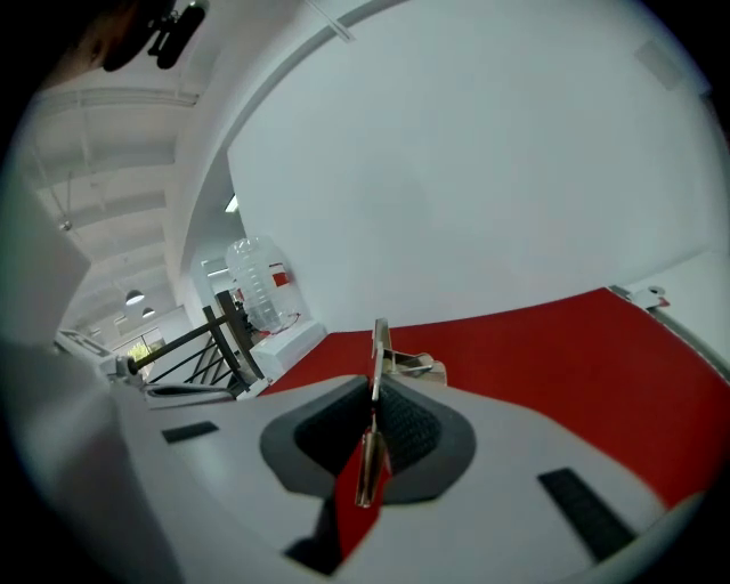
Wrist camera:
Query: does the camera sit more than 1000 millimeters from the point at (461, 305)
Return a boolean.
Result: False
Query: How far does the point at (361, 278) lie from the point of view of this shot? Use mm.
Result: 673
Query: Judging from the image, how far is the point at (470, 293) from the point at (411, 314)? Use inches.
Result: 8.8
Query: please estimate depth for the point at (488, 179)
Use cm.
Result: 38.6
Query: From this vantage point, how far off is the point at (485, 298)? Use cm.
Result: 49.9
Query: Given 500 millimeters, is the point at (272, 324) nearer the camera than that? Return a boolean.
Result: False
